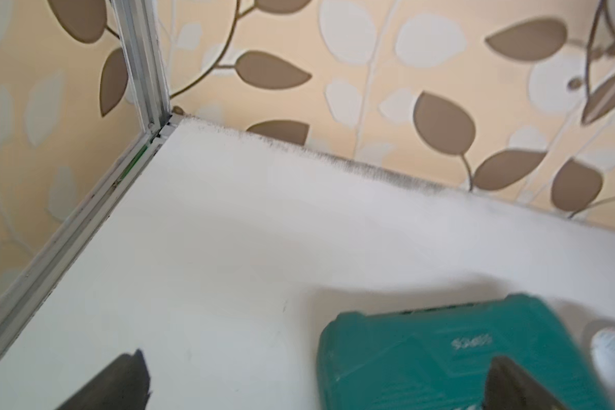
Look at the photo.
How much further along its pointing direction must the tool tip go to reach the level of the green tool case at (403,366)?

128 mm.

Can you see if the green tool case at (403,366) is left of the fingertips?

No.

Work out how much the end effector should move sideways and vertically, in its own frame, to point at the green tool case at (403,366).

74 mm to the right, then 174 mm down.

